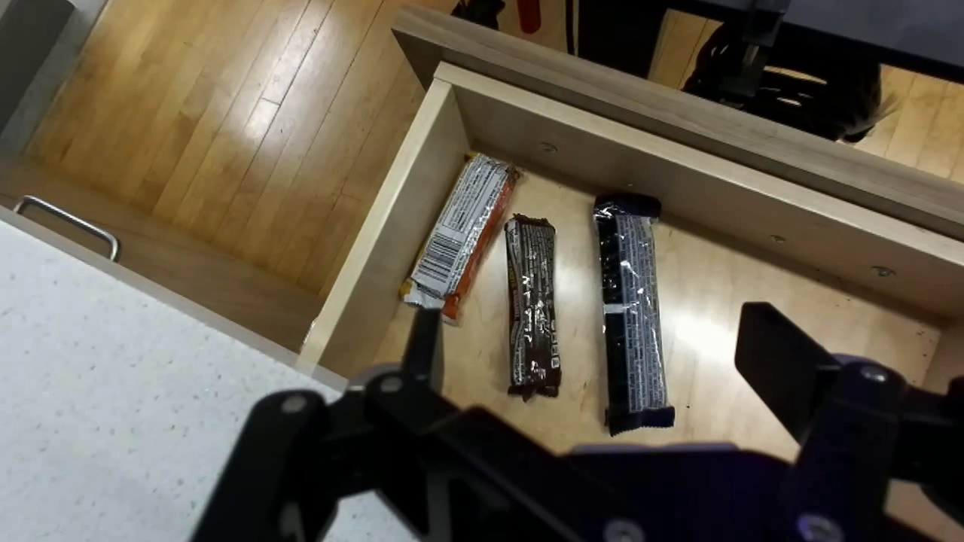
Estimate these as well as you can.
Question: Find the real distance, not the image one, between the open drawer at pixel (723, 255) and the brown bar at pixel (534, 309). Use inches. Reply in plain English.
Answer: 5.5 inches

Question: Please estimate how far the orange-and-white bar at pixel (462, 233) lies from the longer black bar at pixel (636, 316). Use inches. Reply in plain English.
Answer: Roughly 5.2 inches in a straight line.

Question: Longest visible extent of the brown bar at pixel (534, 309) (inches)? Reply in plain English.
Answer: I'd guess 4.8 inches.

